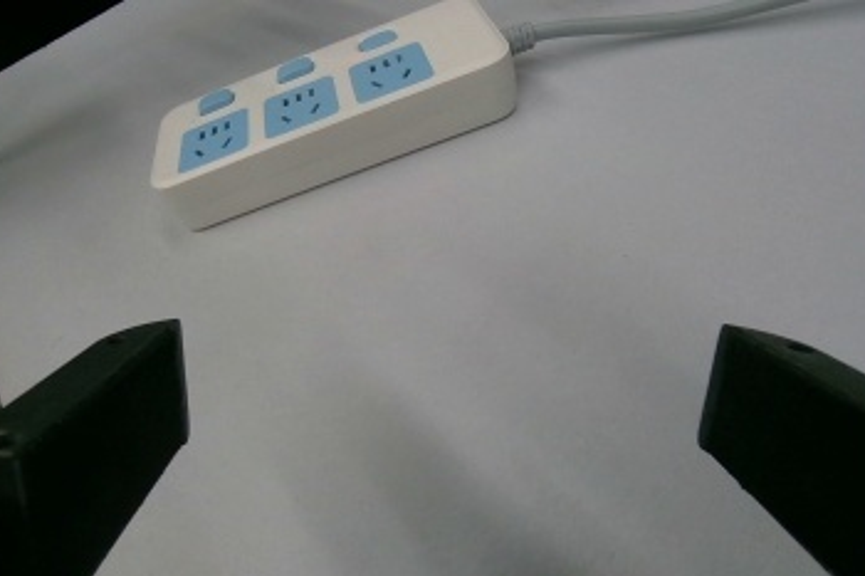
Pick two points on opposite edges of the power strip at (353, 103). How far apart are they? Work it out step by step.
Physical size ≈ 15.8 cm
Edges: (152, 178), (507, 47)
Size in the image = √((507 − 152)² + (178 − 47)²) = 378 px
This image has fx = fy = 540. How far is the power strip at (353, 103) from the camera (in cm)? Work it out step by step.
Depth = focal length × physical size ÷ size in the image = 540 × 15.8 ÷ 378 = 22.6 cm
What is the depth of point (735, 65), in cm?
20.8
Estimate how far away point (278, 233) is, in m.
0.231
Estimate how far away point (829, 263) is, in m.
0.152
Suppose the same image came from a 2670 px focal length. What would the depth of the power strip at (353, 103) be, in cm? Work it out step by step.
Depth = focal length × physical size ÷ size in the image = 2670 × 15.8 ÷ 378 = 111.6 cm
